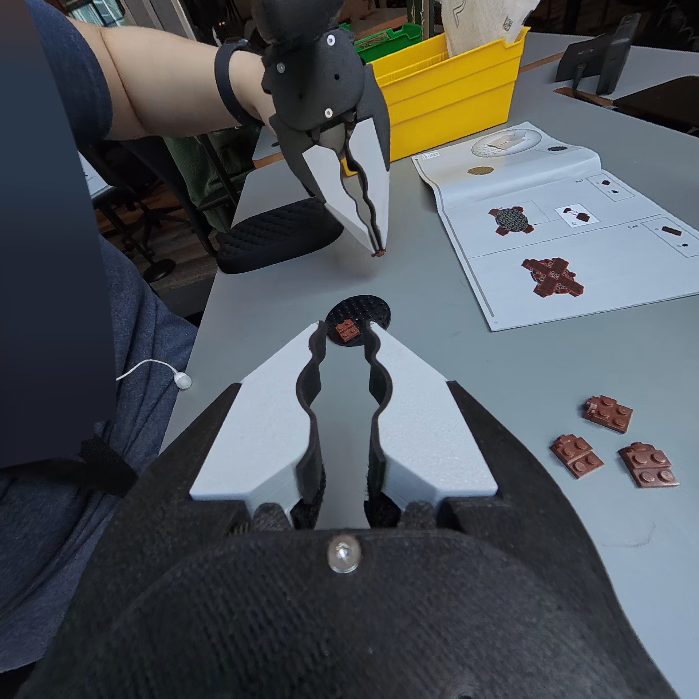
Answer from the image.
<question>the camera and the point at column 263, row 7 less than 10 in apart?</question>
<answer>Yes</answer>
<question>Quick one: how much further out is the point at column 139, row 190 than the point at column 194, row 192? Reply in plain English.</question>
<answer>50.3 in more distance.</answer>
<question>Estimate how far from the lens the point at column 512, row 297 is. Reply in plain English.</question>
<answer>Looks like 9.7 in.</answer>
<question>Give the 3D distance separating the point at column 52, row 581 and the point at column 139, row 190. Reply in plain English.</question>
<answer>Roughly 116.5 in.</answer>
<question>How much distance lies between the point at column 389, row 511 and the point at column 263, row 7, point to point? Reply in plain English.</question>
<answer>They're about 10.7 in apart.</answer>
<question>quick check: the point at column 389, row 511 or the point at column 52, row 581 closer to cam? Reply in plain English.</question>
<answer>The closer one is the point at column 389, row 511.</answer>
